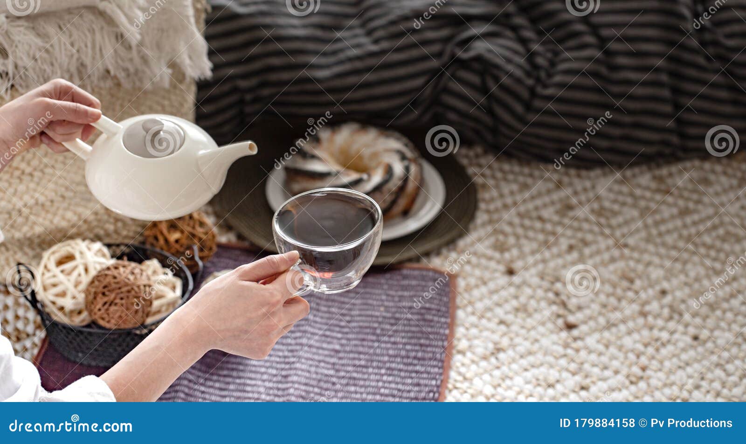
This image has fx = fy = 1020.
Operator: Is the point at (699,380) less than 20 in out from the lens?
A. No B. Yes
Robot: A.
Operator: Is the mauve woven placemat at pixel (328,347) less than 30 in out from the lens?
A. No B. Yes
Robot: A.
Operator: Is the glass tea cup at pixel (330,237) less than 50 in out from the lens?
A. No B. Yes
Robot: B.
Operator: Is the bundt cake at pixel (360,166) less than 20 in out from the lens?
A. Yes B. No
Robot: B.
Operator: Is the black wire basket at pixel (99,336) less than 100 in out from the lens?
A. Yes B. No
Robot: A.
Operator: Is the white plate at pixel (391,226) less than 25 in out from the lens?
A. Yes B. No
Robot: B.
